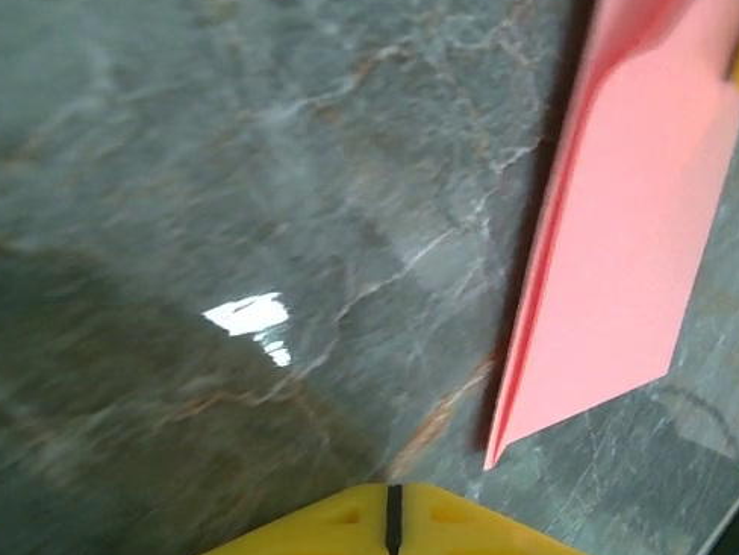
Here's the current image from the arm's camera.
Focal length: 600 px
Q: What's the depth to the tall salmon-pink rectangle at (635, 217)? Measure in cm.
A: about 12.6 cm
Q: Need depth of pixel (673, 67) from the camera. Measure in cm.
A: about 11.8 cm
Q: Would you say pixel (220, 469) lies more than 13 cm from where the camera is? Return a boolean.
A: false
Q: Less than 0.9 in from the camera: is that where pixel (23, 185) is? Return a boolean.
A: false
